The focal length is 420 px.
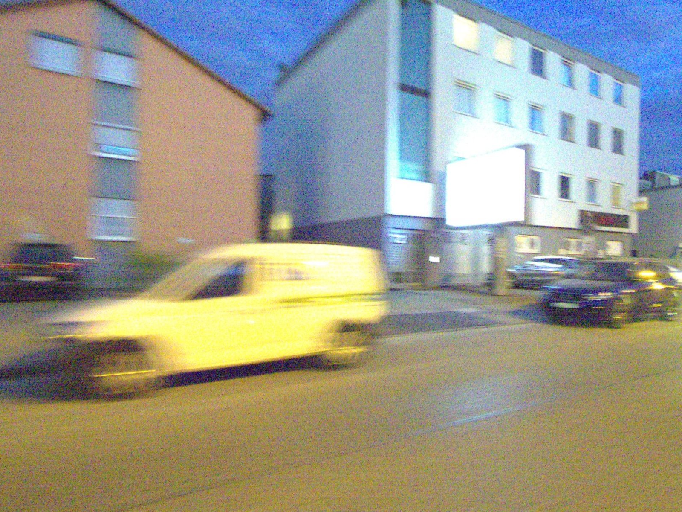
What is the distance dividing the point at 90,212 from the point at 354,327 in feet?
45.8

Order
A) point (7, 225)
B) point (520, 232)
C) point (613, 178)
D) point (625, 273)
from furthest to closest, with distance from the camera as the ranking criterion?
point (613, 178)
point (520, 232)
point (7, 225)
point (625, 273)

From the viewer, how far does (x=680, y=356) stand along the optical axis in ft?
22.3

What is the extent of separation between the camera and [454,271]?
65.0 feet

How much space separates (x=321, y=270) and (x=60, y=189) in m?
14.0

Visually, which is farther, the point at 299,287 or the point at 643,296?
the point at 643,296

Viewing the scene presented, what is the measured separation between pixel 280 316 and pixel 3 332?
17.9 feet

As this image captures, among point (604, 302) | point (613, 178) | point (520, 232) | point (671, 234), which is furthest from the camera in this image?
point (671, 234)

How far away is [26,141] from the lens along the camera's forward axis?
15.0 m

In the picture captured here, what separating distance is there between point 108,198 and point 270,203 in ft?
59.4

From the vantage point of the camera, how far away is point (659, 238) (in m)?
33.0

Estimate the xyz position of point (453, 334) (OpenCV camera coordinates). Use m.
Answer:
(2.39, 1.61, 8.90)

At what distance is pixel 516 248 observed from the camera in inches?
872

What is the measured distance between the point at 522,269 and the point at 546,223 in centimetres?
528

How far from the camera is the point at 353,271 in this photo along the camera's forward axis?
6.30m

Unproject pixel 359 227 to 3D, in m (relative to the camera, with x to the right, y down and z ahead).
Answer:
(0.90, -1.29, 20.00)

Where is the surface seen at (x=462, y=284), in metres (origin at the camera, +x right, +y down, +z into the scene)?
(5.84, 1.31, 20.13)

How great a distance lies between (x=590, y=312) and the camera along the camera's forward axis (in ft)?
33.2

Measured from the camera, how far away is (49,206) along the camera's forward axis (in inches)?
603

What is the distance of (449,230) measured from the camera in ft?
64.6

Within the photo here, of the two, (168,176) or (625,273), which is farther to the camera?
(168,176)

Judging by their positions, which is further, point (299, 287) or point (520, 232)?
point (520, 232)

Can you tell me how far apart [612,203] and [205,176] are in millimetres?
24339
